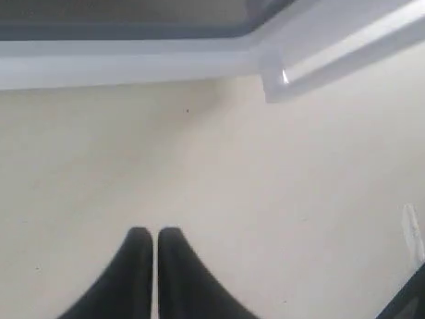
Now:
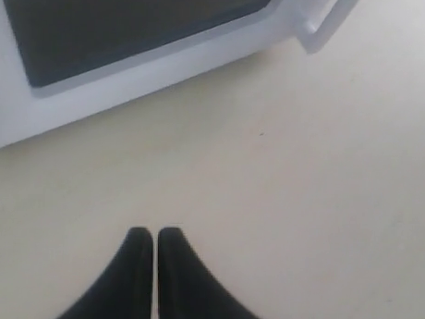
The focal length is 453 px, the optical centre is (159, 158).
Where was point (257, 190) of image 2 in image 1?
[175, 175]
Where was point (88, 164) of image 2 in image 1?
out of view
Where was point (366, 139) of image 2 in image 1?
[291, 126]
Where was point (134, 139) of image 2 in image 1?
[36, 96]
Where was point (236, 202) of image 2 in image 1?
[150, 186]
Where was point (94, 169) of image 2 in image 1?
out of view
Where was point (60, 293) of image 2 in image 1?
out of view
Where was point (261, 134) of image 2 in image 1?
[187, 108]
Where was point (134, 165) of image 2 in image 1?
[33, 130]
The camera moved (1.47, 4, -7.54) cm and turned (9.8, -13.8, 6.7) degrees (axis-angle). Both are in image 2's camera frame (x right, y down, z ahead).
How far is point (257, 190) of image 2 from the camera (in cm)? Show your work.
Match in image 1: (175, 175)
Lens distortion: small
Corrected for the turn = (175, 175) rotated by (-9.8, 13.8, -6.7) degrees = (296, 248)
Parallax in y = 248 − 190 = 58 px
Pixels from centre = 248 − 158 = 90 px
Depth = (focal length × move down − pixels from centre × move ahead) / parallax = (453 × 4 − 90 × (-7.54)) / 58 = (1812 − (-678.6)) / 58 = 2490.6 / 58 = 42.9 cm
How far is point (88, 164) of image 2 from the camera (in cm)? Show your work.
Match in image 1: out of view, so can't triangulate
Depth ≈ 43.3 cm
